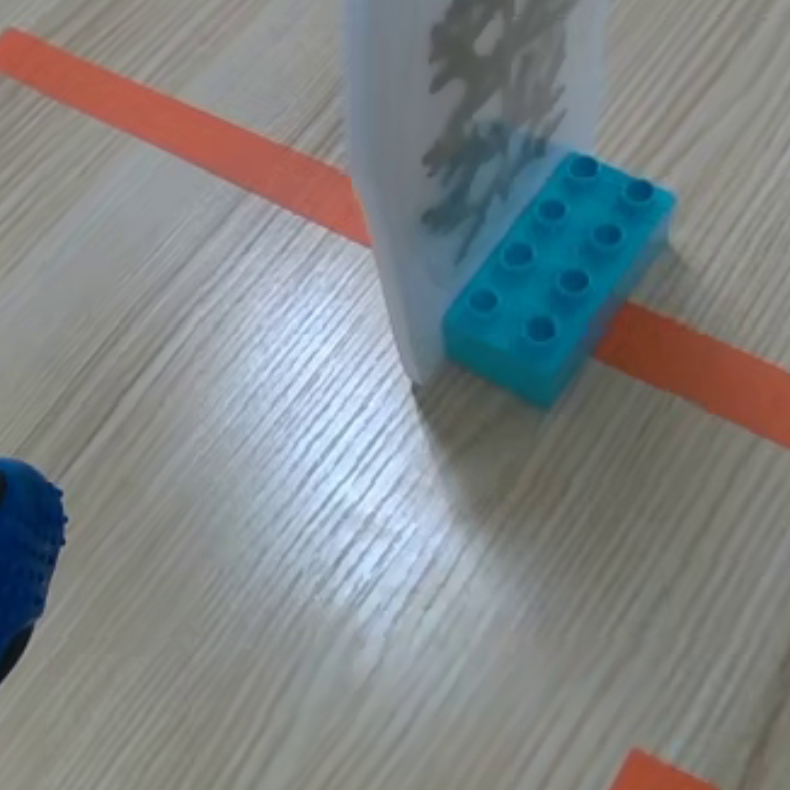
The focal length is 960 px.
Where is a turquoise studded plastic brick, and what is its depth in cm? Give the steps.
Position in the image: (575, 255)
Opposite edges: (487, 377), (625, 175)
Apparent size = sqrt((625 - 487)^2 + (377 - 175)^2) = 245 px
Physical size ≈ 6.6 cm
Distance from the camera = focal length * physical size / apparent size = 960 * 6.6 / 245 = 25.9 cm
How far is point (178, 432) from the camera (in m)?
0.267
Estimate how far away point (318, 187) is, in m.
0.297
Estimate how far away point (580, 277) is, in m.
0.238
